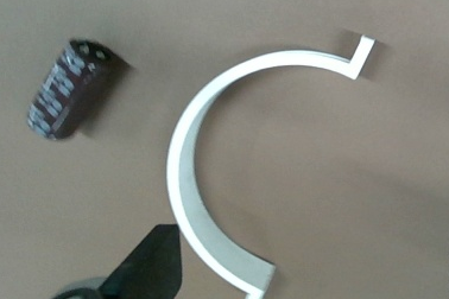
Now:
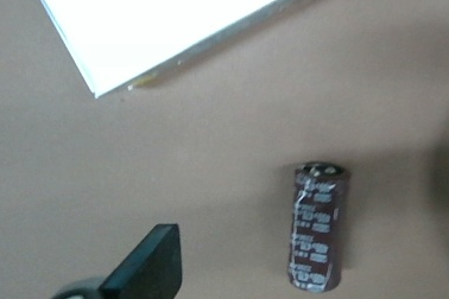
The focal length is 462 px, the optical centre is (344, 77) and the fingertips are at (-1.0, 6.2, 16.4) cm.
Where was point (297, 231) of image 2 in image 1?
[47, 83]
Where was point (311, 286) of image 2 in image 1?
[37, 129]
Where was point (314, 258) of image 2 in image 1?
[49, 109]
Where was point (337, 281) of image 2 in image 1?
[65, 137]
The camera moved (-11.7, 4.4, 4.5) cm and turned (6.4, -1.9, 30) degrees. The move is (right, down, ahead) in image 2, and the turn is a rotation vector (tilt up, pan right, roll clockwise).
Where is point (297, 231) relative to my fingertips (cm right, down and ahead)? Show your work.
Same point in image 1: (47, 83)
Lens distortion: small
Without the rotation = (47, 83) rotated by (-6.4, 1.9, -30) degrees = (116, 277)
Disparity in x = 116 - 297 = -181 px
Pixels from centre = 116 - 344 = -228 px
Depth = (focal length * move right - pixels from centre * move ahead) / disparity = (462 * (-11.7) - (-228) * 4.5) / (-181) = (-5405.4 - (-1026)) / (-181) = -4379.4 / (-181) = 24.2 cm
Right of the camera = (x - centre x) * depth / focal length = (297 - 344) * 24.2 / 462 = -2.5 cm
Down from the camera = (y - centre y) * depth / focal length = (231 - 77) * 24.2 / 462 = 8.1 cm
From the fingertips = (right, down, depth) - fingertips = (-2.5, 8.1, 24.2) - (-1.0, 6.2, 16.4) = (-1.5, 1.9, 7.8) cm
Between the fingers? no
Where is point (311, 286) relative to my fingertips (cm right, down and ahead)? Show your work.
Same point in image 1: (37, 129)
Lens distortion: small
Without the rotation = (37, 129) rotated by (-6.4, 1.9, -30) degrees = (128, 325)
Disparity in x = 128 - 311 = -183 px
Pixels from centre = 128 - 344 = -216 px
Depth = (focal length * move right - pixels from centre * move ahead) / disparity = (462 * (-11.7) - (-216) * 4.5) / (-183) = (-5405.4 - (-972)) / (-183) = -4433.4 / (-183) = 24.2 cm
Right of the camera = (x - centre x) * depth / focal length = (311 - 344) * 24.2 / 462 = -1.7 cm
Down from the camera = (y - centre y) * depth / focal length = (286 - 77) * 24.2 / 462 = 10.9 cm
From the fingertips = (right, down, depth) - fingertips = (-1.7, 10.9, 24.2) - (-1.0, 6.2, 16.4) = (-0.7, 4.7, 7.8) cm
Between the fingers? no
